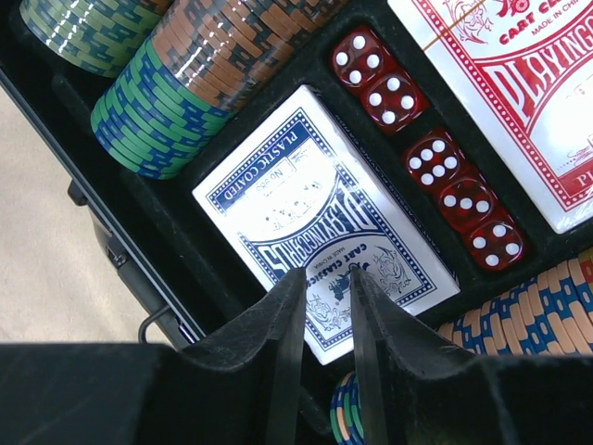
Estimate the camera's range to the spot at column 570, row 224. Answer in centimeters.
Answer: 11.6cm
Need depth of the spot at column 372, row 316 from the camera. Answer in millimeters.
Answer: 97mm
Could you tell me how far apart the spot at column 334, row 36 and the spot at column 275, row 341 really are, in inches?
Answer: 4.1in
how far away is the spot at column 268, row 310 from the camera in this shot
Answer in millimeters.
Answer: 101mm
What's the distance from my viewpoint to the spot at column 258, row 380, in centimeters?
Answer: 6.8cm
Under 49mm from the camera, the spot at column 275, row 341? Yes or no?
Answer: No
